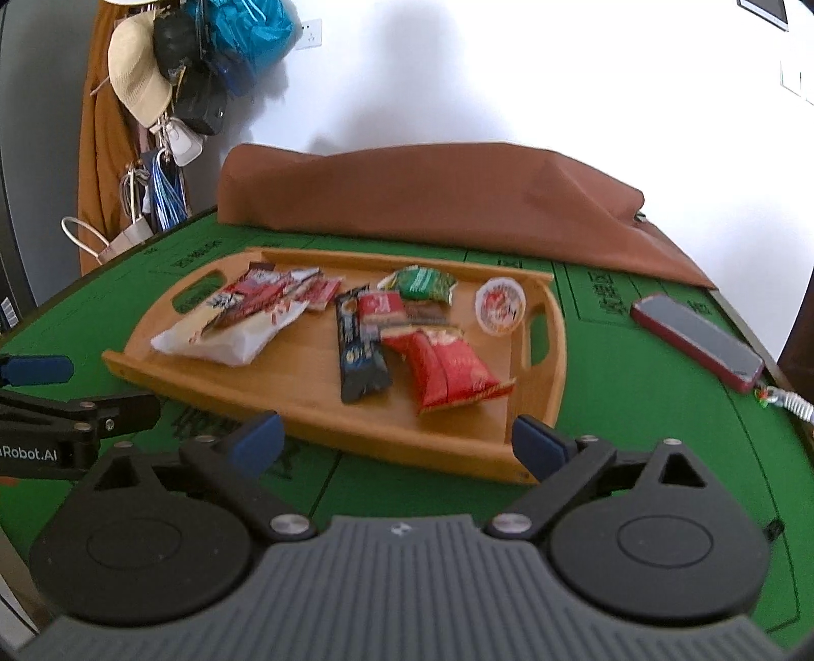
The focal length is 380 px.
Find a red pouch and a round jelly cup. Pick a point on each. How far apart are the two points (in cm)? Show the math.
Red pouch: pixel (448, 366), depth: about 23.0 cm
Round jelly cup: pixel (500, 305), depth: about 31.3 cm
Difference across the image: about 6.8 cm
Depth difference = 31.3 - 23.0 = 8.3 cm
Distance = sqrt(difference across the image^2 + depth difference^2) = sqrt(6.8^2 + 8.3^2) = 10.7 cm
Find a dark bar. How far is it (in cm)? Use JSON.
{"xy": [359, 351], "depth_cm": 27.9}
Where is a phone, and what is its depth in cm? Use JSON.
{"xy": [697, 341], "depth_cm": 29.7}
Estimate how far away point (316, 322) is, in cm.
34.3
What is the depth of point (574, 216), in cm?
49.9
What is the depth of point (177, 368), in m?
0.280
